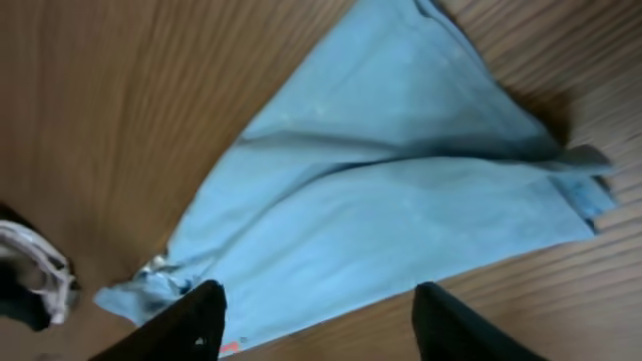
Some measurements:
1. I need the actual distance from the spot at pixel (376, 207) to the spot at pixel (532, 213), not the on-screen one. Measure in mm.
~102 millimetres
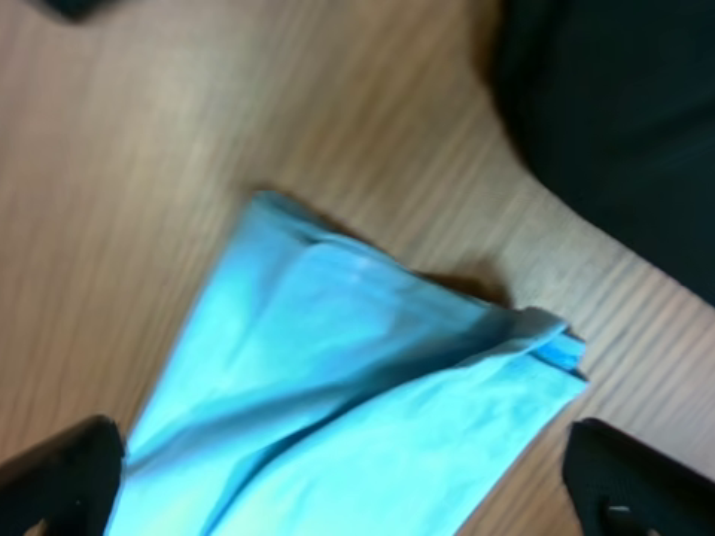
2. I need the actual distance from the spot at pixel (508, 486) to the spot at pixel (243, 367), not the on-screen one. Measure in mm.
~170 millimetres
